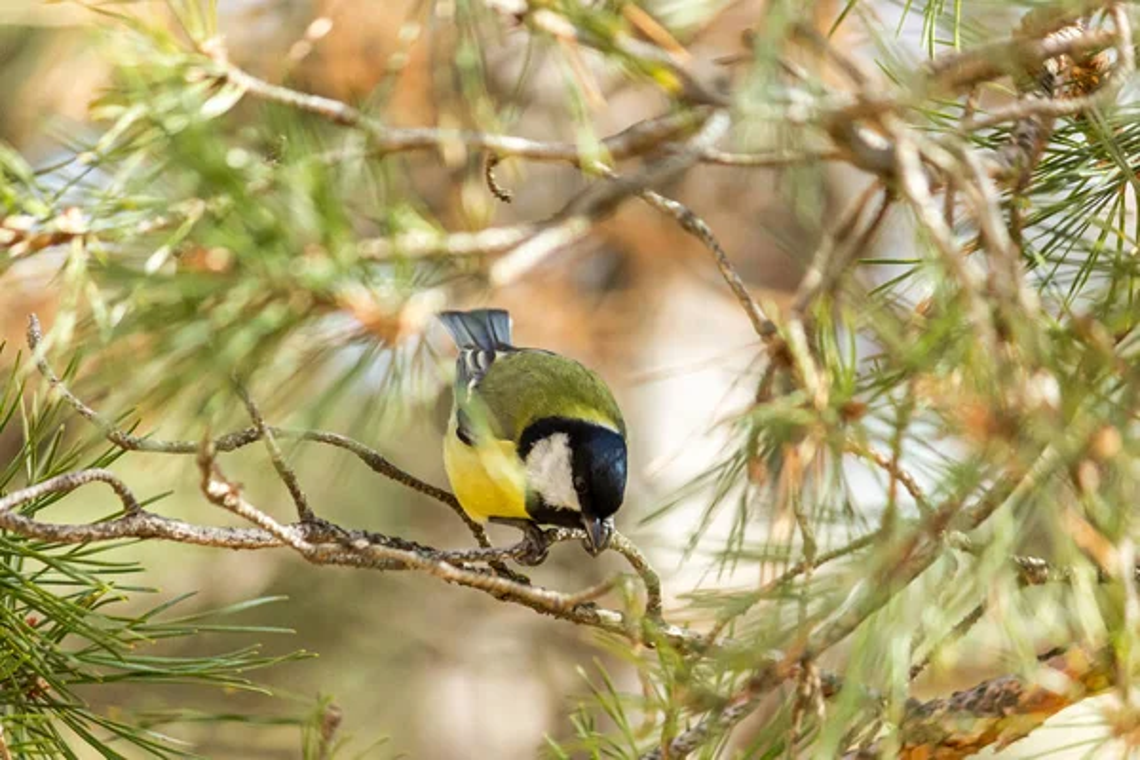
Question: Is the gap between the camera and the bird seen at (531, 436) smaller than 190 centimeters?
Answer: Yes

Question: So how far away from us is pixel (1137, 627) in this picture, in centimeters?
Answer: Roughly 45 centimeters from the viewpoint.

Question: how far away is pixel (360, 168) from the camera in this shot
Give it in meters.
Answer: It's about 0.46 meters away.

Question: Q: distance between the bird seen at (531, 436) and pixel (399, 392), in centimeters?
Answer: Looks like 31 centimeters.

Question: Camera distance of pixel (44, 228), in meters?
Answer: Roughly 0.47 meters from the viewpoint.

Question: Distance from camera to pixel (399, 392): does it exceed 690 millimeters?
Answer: No

